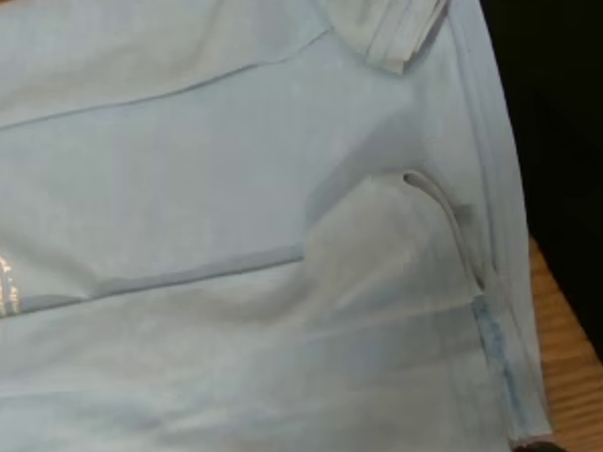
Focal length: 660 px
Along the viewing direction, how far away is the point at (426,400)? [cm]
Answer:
29.6cm
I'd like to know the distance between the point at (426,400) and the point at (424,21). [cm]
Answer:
16.1cm
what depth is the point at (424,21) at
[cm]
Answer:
25.9cm
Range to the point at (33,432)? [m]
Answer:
0.328m
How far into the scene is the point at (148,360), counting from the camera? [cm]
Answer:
31.4cm
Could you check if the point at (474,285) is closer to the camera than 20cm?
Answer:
No
